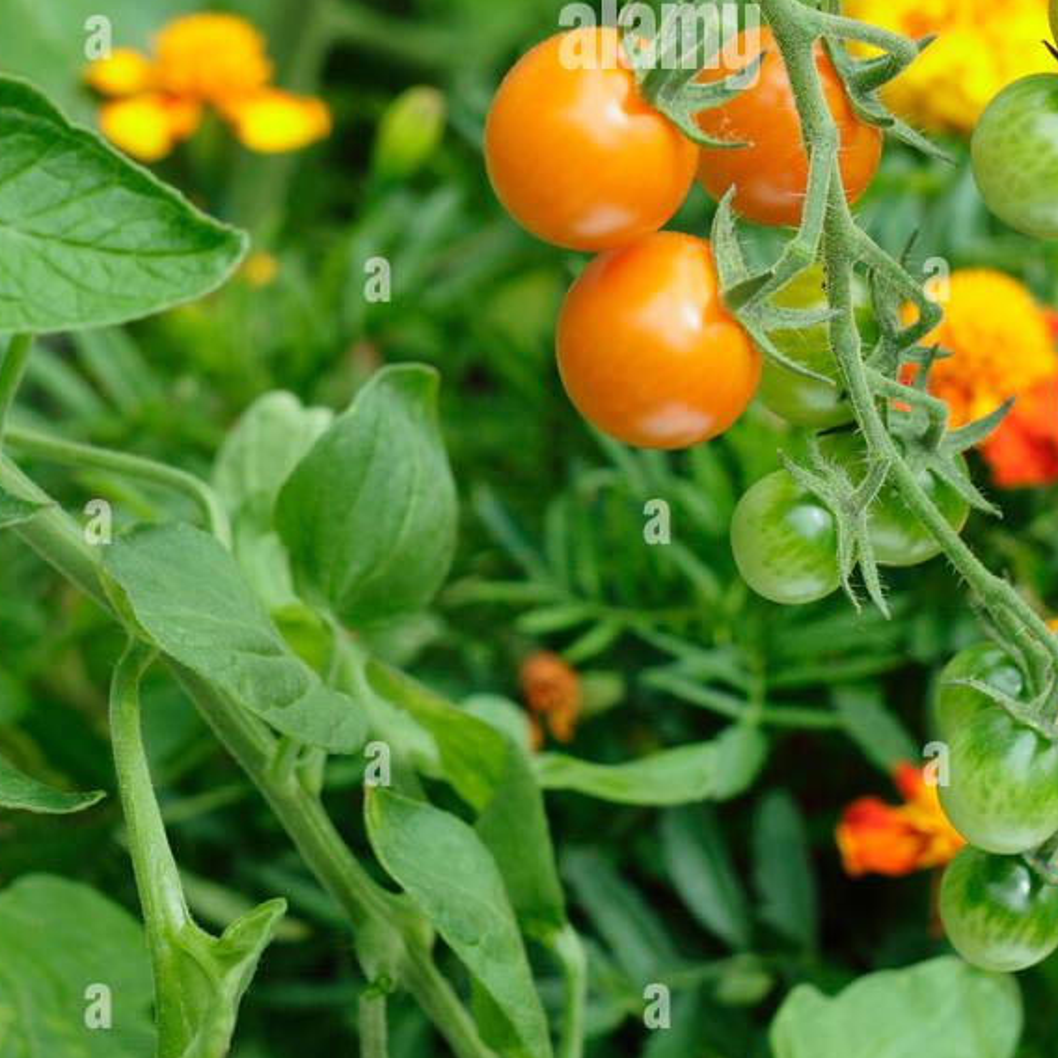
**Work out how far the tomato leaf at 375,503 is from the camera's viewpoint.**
It's roughly 504 millimeters from the lens.

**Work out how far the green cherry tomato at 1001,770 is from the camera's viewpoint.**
It's roughly 431 millimeters from the lens.

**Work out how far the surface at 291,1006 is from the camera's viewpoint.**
It's roughly 587 millimeters from the lens.

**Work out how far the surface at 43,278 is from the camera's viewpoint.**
It's roughly 422 millimeters from the lens.

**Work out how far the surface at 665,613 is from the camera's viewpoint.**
It's roughly 586 millimeters from the lens.

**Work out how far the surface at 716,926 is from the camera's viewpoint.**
It's roughly 564 millimeters from the lens.

